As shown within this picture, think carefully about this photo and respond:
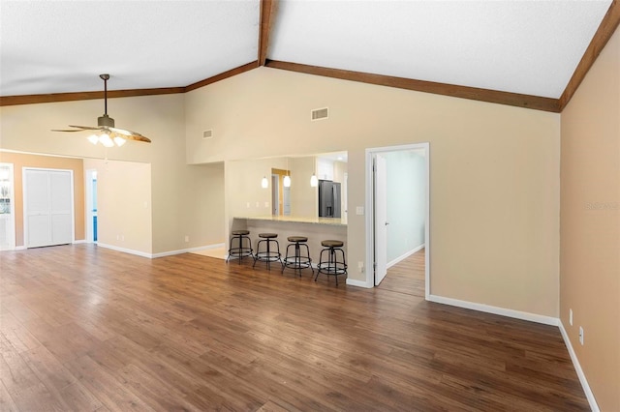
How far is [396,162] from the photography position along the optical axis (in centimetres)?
642

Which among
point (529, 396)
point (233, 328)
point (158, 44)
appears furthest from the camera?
point (158, 44)

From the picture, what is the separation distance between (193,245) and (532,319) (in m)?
6.87

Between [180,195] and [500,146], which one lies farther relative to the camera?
[180,195]

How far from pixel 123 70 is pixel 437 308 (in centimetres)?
561

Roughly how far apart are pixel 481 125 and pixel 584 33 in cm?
170

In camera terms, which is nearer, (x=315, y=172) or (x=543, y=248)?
(x=543, y=248)

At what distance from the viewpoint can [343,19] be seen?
9.94ft

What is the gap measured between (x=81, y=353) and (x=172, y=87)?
5.90 m

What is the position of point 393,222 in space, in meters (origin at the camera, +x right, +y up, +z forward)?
(1.70, -0.34, 6.18)

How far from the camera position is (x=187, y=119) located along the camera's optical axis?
287 inches

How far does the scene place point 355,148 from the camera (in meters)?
4.70

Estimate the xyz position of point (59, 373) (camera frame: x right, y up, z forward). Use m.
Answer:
(-1.99, -1.33, 2.42)

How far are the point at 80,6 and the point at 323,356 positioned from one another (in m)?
3.73

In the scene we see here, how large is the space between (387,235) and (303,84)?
313 centimetres

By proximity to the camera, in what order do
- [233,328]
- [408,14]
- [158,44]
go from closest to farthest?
1. [408,14]
2. [233,328]
3. [158,44]

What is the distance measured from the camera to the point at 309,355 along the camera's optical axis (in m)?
2.70

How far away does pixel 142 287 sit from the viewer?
4.71 meters

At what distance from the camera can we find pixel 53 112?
17.4 feet

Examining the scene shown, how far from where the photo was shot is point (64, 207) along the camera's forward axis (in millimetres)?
9016

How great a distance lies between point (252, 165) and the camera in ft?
23.7

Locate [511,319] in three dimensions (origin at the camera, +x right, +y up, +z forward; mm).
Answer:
(2284, -1293, 3463)

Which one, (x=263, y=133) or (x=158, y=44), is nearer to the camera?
(x=158, y=44)
